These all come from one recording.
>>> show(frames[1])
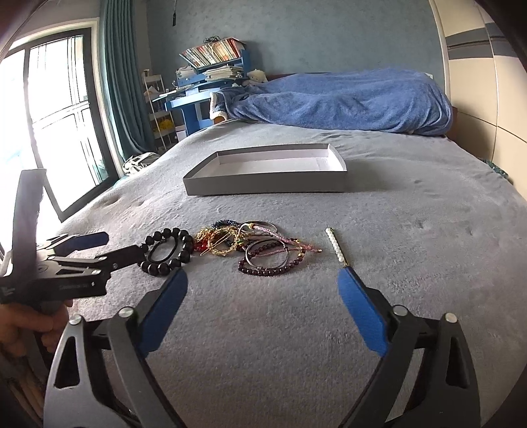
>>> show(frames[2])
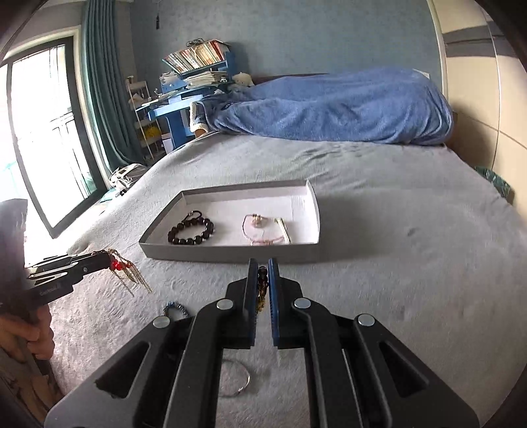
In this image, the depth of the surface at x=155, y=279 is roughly 10.9 inches.
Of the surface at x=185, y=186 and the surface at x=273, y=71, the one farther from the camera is the surface at x=273, y=71.
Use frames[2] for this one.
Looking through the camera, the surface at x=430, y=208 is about 12.6 inches away.
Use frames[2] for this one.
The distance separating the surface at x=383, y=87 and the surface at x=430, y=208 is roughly 29.4 inches.
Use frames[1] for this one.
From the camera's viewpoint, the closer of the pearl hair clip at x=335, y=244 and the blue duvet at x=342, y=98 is the pearl hair clip.
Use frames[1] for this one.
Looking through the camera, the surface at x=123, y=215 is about 14.0 inches away.
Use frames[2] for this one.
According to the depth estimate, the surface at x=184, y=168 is 27.3 inches from the camera.
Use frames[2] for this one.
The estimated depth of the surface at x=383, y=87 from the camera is 27.4 inches.
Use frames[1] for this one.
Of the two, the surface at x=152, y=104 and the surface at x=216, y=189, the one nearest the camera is the surface at x=216, y=189.
